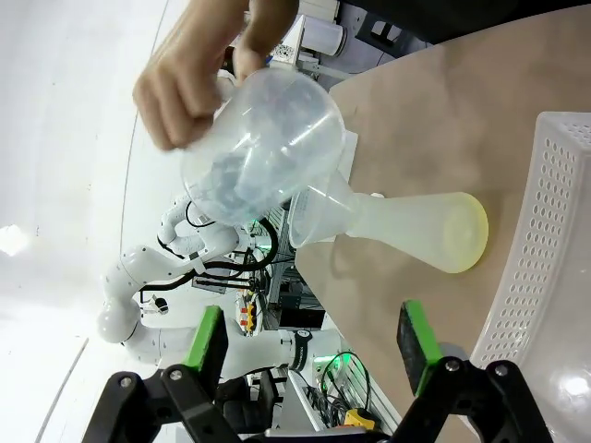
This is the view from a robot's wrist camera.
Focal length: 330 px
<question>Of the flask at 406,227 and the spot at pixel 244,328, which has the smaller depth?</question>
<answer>The flask at 406,227.</answer>
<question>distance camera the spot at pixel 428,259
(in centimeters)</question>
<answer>37.5 cm.</answer>
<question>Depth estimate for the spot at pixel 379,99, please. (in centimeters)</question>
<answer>67.6 cm.</answer>
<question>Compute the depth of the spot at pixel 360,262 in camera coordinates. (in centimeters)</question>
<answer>67.2 cm.</answer>
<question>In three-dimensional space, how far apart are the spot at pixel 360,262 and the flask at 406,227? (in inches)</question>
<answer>13.3 in.</answer>
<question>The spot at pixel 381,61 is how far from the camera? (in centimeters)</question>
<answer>233.7 cm.</answer>
